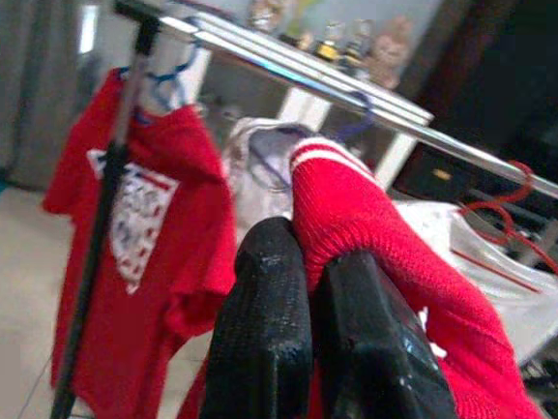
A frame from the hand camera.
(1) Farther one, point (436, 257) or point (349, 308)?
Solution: point (436, 257)
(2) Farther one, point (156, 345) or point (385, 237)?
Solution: point (156, 345)
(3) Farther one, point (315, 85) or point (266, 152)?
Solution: point (266, 152)
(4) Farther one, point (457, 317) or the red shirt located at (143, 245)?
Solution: red shirt located at (143, 245)
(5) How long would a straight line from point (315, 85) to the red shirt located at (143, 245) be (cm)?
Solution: 30.0
